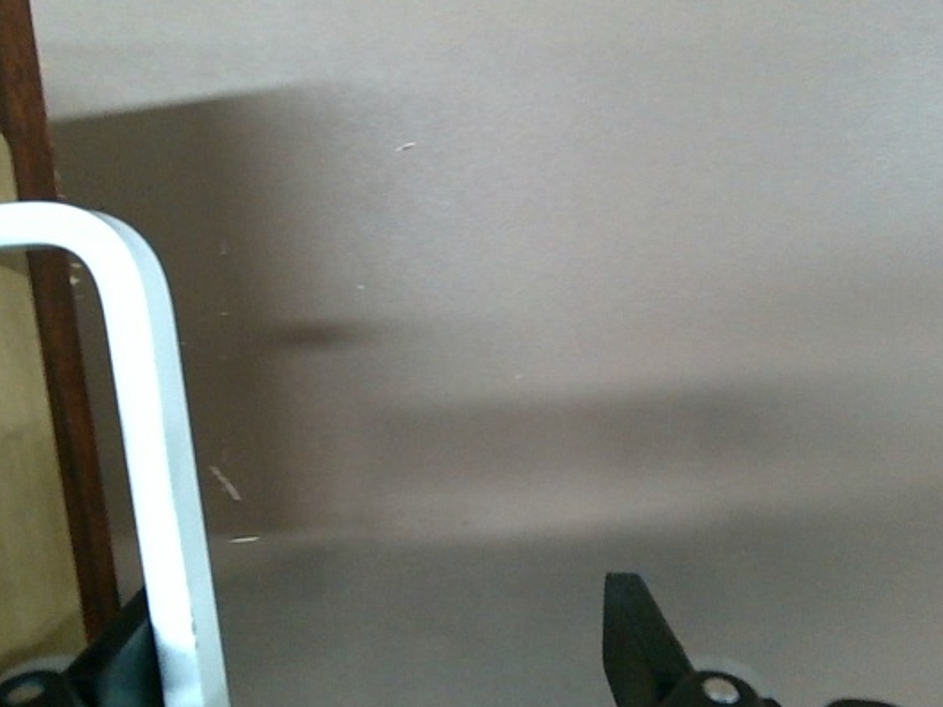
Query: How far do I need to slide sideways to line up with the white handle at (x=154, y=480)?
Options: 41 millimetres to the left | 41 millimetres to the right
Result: 41 millimetres to the left
